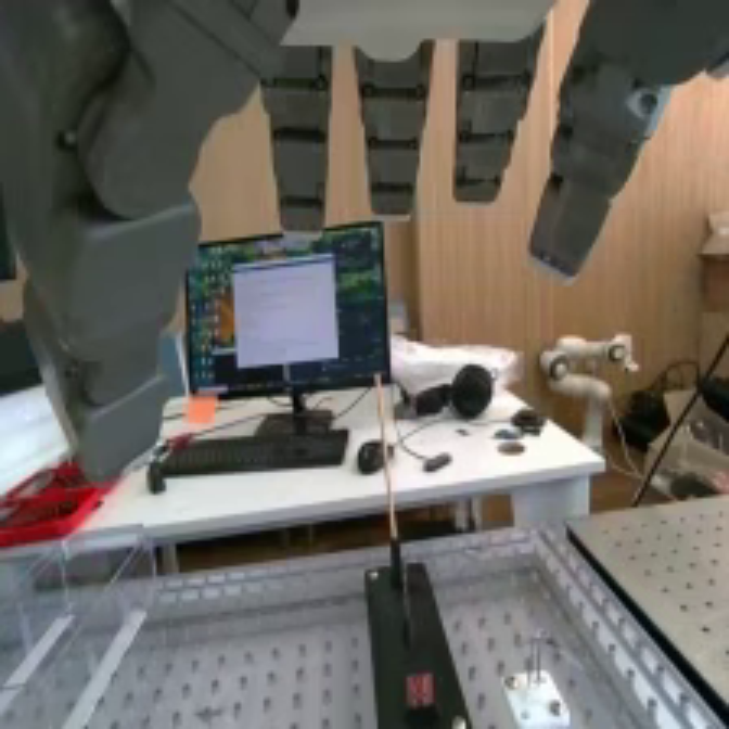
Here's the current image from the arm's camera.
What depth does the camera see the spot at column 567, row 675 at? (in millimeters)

Its depth is about 365 mm.

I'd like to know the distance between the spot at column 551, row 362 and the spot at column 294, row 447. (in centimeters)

That's roughly 205.9 cm.

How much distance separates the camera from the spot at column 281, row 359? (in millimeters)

About 1189 mm.

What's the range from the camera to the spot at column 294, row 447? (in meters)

The spot at column 294, row 447 sits about 1.056 m away.

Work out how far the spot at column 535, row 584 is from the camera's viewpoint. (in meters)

0.468 m, roughly.

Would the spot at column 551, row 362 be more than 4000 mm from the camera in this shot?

no

